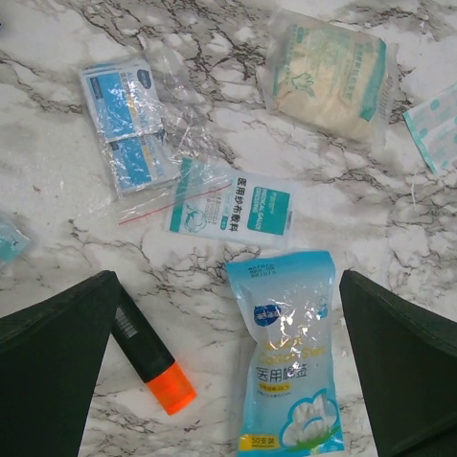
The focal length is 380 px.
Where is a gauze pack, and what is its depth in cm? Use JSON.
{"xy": [330, 74], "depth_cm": 31.0}
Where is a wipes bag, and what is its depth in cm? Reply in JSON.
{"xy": [128, 122], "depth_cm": 27.5}
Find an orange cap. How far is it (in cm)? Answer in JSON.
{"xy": [171, 389], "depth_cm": 27.8}
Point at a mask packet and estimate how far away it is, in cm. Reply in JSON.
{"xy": [234, 210], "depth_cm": 30.6}
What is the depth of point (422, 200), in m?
0.35
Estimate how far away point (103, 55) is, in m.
0.28
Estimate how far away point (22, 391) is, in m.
0.09
